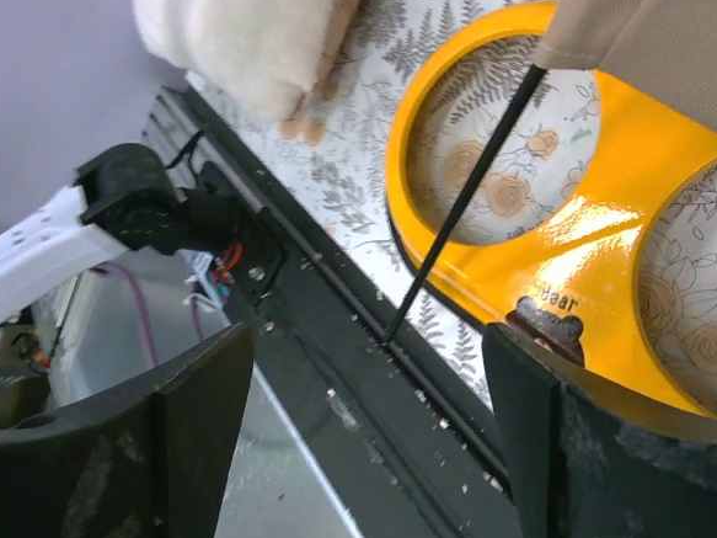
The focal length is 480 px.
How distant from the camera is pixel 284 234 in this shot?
0.47 m

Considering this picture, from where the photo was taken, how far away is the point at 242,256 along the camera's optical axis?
50.3 centimetres

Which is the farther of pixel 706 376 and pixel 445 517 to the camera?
pixel 445 517

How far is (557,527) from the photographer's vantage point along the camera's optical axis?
89 mm

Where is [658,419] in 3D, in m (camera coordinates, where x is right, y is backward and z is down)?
(0.047, -0.073, 0.023)

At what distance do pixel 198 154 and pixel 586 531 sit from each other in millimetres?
603

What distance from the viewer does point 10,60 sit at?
0.58m

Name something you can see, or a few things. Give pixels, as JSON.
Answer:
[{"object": "yellow ring", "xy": [599, 246]}]

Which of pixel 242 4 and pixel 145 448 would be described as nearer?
pixel 145 448

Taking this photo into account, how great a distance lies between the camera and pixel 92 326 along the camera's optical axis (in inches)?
30.73

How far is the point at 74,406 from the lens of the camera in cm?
8.6

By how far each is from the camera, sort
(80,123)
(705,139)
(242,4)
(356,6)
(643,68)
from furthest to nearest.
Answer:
(80,123)
(356,6)
(242,4)
(705,139)
(643,68)

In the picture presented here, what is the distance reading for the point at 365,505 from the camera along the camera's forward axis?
0.37 m

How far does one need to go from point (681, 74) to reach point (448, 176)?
224mm

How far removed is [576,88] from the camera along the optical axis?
11.54 inches

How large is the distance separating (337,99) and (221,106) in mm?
205

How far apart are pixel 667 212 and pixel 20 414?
3408mm

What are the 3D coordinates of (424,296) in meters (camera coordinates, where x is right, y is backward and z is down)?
(0.049, -0.353, 0.020)
